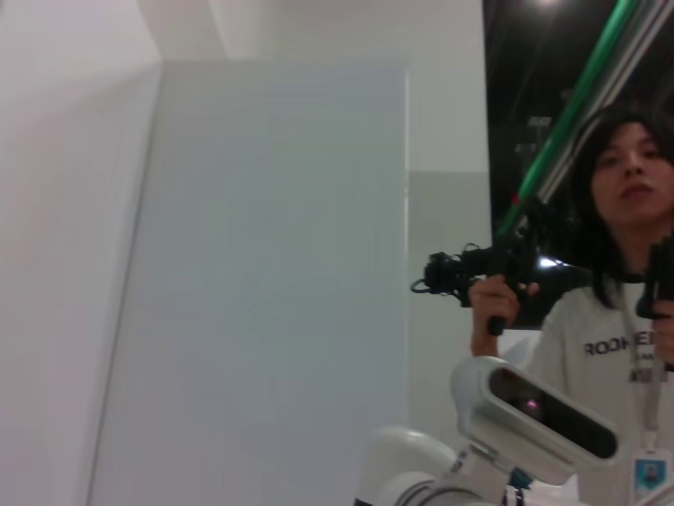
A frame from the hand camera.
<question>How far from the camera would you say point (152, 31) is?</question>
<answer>approx. 94.6 centimeters</answer>
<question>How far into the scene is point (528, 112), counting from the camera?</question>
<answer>approx. 397.6 centimeters</answer>
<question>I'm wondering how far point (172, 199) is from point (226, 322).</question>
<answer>approx. 19.3 centimeters</answer>
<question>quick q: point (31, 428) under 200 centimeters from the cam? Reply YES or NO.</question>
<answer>YES</answer>
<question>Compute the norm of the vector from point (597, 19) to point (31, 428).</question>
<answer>approx. 336.8 centimeters</answer>
